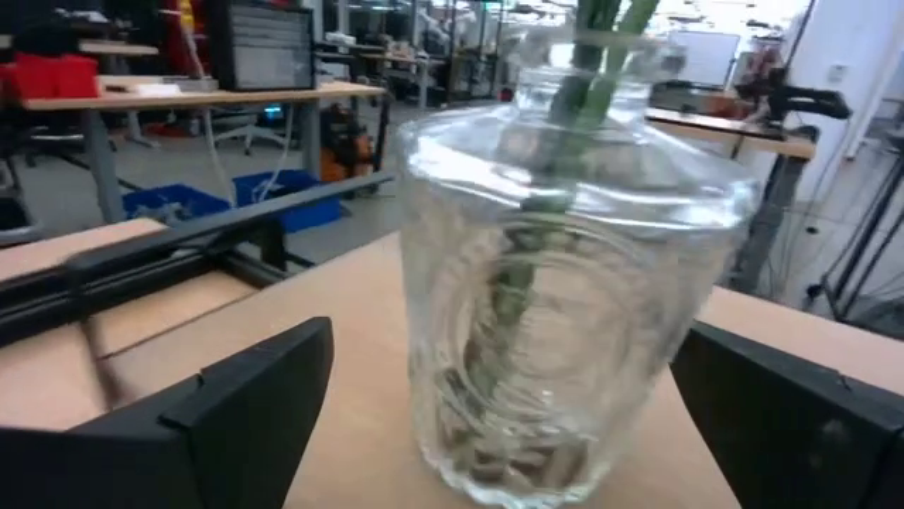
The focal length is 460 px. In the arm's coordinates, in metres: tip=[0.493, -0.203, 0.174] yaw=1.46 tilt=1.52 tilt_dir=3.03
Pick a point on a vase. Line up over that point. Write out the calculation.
Vase: at (575, 226)
Spot straight below the gripper: (498, 334)
Gap right in the image ~ 0.004 m
Gap up in the image ~ -0.031 m (measured parallel to the ground, though from here the point appears above the landing spot)
Image right, in the arm's axes = (cos(yaw), sin(yaw)) = (cos(1.46), sin(1.46)) = (0.111, 0.994)
Image up, in the arm's axes = (-sin(yaw), cos(yaw)) = (-0.994, 0.111)
Move = gap right * image right + gap up * image up = 0.004 * (0.111, 0.994) + (-0.031) * (-0.994, 0.111) = (0.031, 0.001) m
Target = tip + move = (0.493, -0.203) + (0.031, 0.001) = (0.524, -0.202) m
Distance to move = sqrt(0.031**2 + 0.001**2) = 0.031 m
Lined up already (within 0.02 m)? 0.031 >= 0.02, so no
